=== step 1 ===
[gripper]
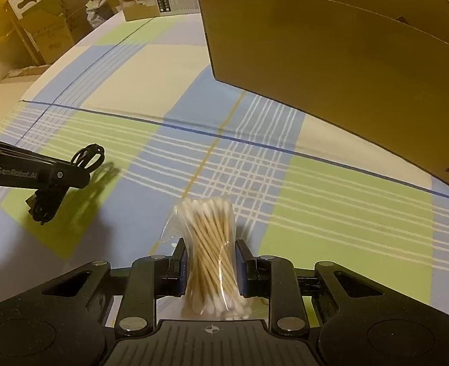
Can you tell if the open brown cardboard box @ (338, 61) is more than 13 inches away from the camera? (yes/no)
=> no
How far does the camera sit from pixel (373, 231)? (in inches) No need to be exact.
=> 8 inches
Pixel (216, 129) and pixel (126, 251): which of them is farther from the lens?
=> pixel (216, 129)
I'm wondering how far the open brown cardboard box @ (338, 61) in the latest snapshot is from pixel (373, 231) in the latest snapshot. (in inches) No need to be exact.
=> 6 inches
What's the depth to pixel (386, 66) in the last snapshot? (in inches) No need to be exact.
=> 7 inches
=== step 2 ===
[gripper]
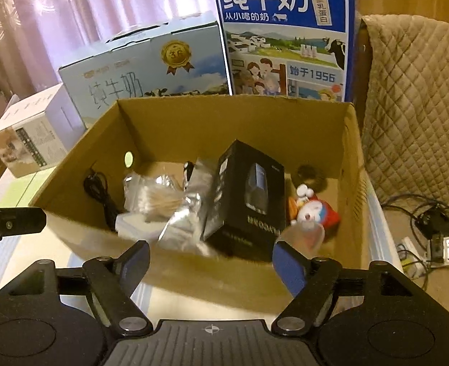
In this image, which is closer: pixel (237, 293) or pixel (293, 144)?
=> pixel (237, 293)
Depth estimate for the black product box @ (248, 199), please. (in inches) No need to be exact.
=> 12 inches
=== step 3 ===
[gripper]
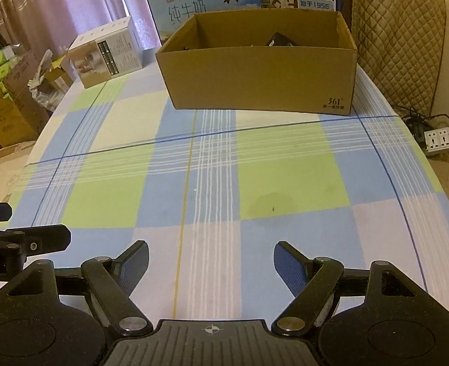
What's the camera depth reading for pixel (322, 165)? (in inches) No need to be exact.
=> 15 inches
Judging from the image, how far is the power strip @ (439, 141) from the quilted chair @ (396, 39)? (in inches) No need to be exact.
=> 14 inches
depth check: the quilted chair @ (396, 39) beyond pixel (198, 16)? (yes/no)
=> yes
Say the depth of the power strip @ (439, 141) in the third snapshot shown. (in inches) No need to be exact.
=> 26 inches
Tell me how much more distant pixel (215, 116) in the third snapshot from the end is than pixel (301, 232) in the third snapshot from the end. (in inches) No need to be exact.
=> 3 inches
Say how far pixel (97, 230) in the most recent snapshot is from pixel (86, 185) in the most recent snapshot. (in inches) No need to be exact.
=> 4 inches
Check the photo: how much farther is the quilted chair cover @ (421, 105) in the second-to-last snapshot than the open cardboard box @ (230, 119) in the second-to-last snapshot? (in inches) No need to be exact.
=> 4 inches
